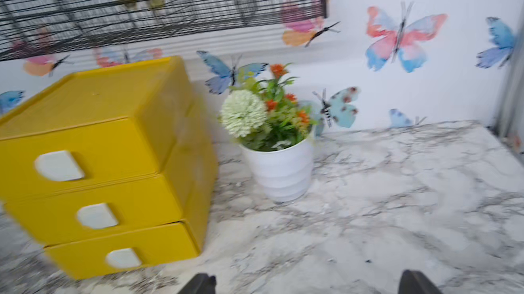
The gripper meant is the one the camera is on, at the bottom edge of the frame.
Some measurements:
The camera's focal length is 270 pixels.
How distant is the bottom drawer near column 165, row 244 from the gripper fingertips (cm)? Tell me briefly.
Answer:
About 34.4 cm.
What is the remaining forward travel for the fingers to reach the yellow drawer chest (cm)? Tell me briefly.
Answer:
Something like 19.2 cm.
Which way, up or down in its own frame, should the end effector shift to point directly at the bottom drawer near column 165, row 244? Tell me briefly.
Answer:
You'd move down.
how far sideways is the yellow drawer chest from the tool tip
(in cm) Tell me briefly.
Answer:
Maybe 23.2 cm left.
